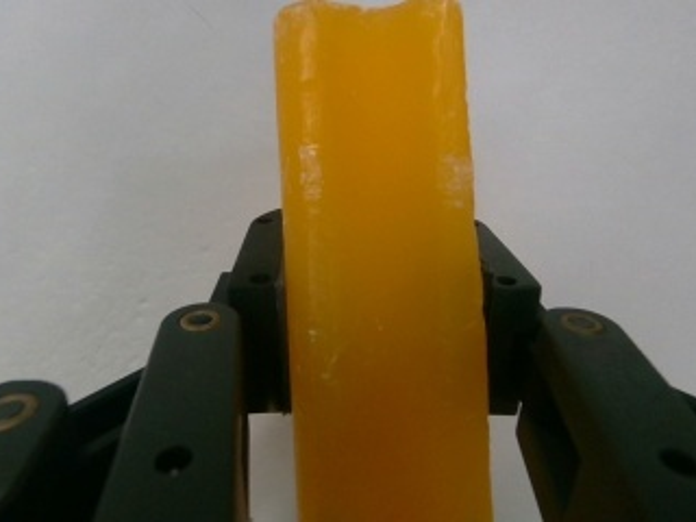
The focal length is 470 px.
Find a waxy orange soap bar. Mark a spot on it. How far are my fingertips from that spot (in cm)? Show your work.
Where the fingertips would meet: pixel (353, 240), depth ≈ 10.8 cm
Waxy orange soap bar: pixel (377, 270), depth ≈ 7.8 cm
Forward = object depth - fingertip depth = 7.8 - 10.8 = -3.0 cm
Right of the fingertips ≈ 0.3 cm
Down from the fingertips ≈ 0.6 cm
Straight-line distance = √(forward² + right² + down²) = √((-3.0)² + 0.3² + 0.6²) = 3.1 cm
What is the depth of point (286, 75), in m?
0.081
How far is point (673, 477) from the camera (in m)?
0.049
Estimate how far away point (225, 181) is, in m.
0.145
